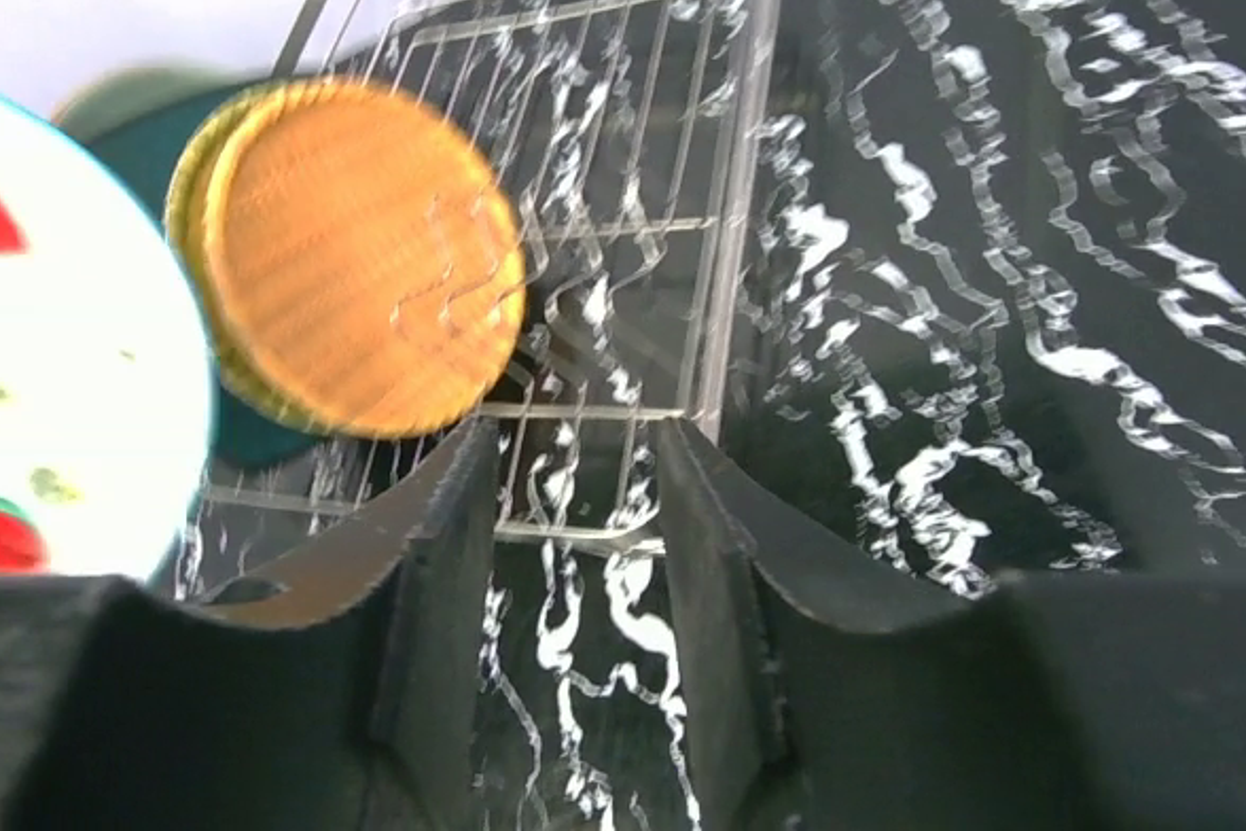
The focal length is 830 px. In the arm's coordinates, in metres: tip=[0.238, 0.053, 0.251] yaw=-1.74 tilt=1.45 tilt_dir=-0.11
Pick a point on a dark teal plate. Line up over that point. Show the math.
Dark teal plate: at (140, 151)
Where the gripper would land: (823, 670)
Error right in the image: about -0.254 m
Error up in the image: about 0.221 m
Image right, in the arm's axes = (cos(yaw), sin(yaw)) = (cos(-1.74), sin(-1.74)) = (-0.168, -0.986)
Image up, in the arm's axes = (-sin(yaw), cos(yaw)) = (0.986, -0.168)
Move = error right * image right + error up * image up = -0.254 * (-0.168, -0.986) + 0.221 * (0.986, -0.168) = (0.261, 0.213) m
Goal = tip + move = (0.238, 0.053) + (0.261, 0.213) = (0.499, 0.266) m
Distance to move = sqrt(0.261^2 + 0.213^2) = 0.337 m
Lined up to begin with (within 0.02 m)? 0.337 >= 0.02, so no
